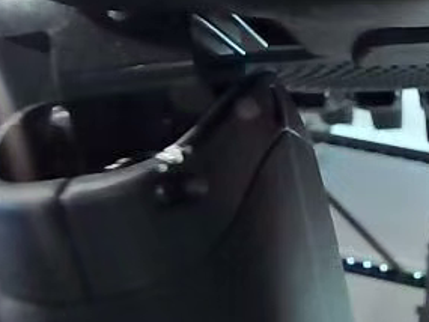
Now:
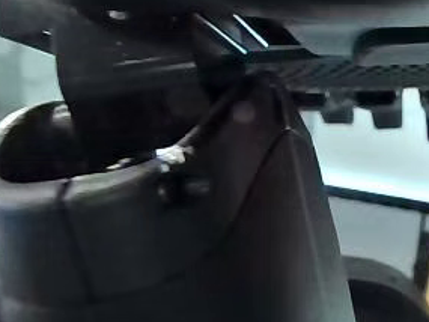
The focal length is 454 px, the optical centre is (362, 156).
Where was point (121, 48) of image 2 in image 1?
on the gripper
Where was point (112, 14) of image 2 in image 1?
on the gripper
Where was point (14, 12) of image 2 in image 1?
on the gripper
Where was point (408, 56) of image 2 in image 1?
on the gripper
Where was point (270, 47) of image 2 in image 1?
on the gripper
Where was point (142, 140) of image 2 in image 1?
on the gripper
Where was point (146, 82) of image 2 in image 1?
on the gripper
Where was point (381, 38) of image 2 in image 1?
on the gripper
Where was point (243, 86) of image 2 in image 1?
on the gripper
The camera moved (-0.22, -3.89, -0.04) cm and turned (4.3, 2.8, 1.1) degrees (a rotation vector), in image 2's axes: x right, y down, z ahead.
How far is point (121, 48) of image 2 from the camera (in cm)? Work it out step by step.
In image 1: it moves with the camera, so can't triangulate
Estimated depth ~ 6.6 cm
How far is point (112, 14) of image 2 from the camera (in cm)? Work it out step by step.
In image 1: it moves with the camera, so can't triangulate
Estimated depth ~ 6.3 cm
